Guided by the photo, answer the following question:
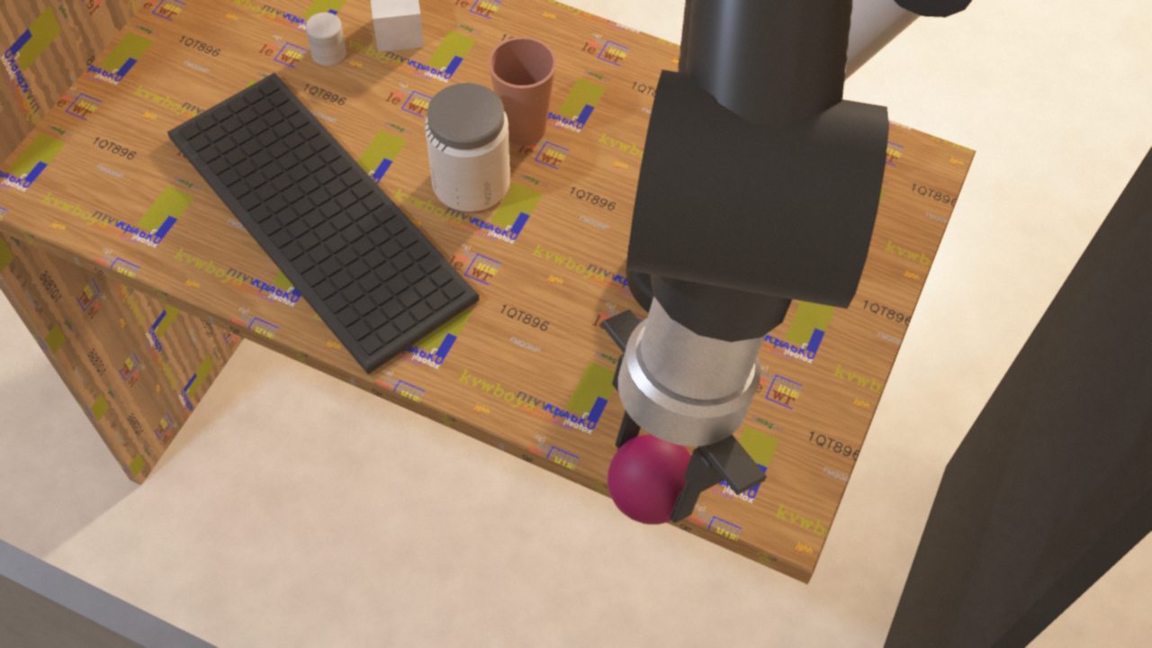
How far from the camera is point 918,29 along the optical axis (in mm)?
2348

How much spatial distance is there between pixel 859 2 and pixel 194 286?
66.9cm

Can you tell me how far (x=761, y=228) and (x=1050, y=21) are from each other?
2032 mm

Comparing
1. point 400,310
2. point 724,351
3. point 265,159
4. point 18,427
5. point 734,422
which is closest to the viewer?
point 724,351

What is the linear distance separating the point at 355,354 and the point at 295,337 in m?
0.067

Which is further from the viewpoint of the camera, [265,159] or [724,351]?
[265,159]

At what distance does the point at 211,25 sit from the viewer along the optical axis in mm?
1413

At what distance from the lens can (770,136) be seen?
1.856ft

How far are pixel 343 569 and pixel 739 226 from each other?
134.7 cm

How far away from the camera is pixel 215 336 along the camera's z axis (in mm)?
1891

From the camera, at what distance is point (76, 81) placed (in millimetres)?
1367

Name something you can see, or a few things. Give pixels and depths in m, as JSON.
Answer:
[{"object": "keyboard", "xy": [324, 221], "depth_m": 1.264}, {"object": "jar", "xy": [468, 147], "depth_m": 1.202}]

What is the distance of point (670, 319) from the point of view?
0.656 metres

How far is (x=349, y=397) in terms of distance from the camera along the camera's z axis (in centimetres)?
193.5

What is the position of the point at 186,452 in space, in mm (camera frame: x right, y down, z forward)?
(-571, 188, 1882)

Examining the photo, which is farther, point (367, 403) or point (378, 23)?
point (367, 403)

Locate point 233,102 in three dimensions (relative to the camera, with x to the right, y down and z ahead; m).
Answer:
(-0.356, -0.231, 1.335)

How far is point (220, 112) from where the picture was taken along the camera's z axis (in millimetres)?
1328
